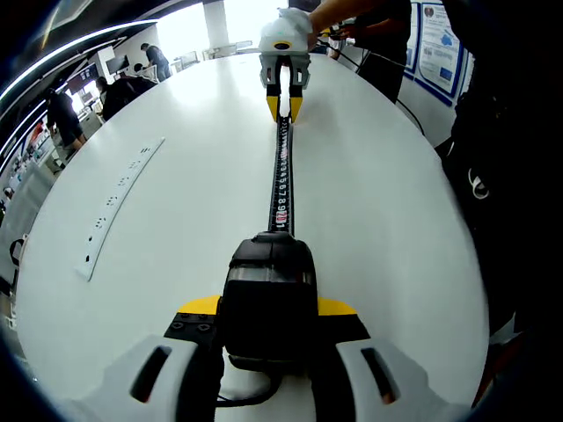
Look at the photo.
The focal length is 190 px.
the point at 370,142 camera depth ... 271 millimeters
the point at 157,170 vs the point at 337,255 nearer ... the point at 337,255
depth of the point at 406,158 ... 249 millimeters
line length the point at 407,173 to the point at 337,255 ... 189 millimeters
